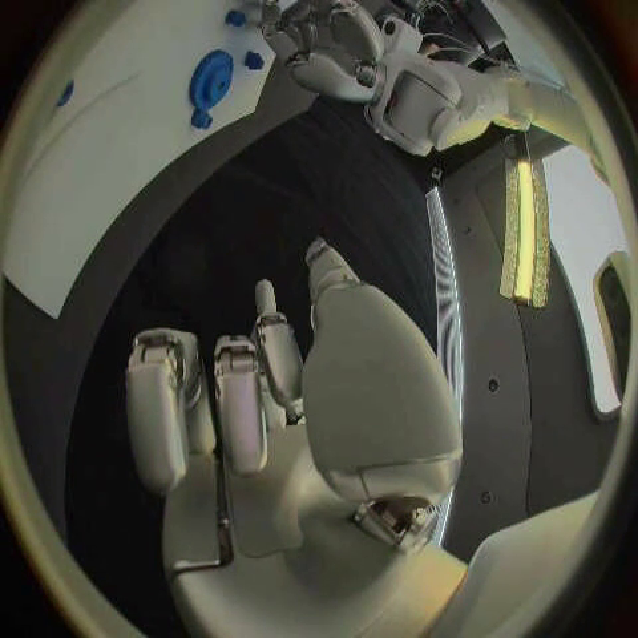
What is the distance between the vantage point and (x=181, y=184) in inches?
8.08

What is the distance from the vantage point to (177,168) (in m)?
0.173
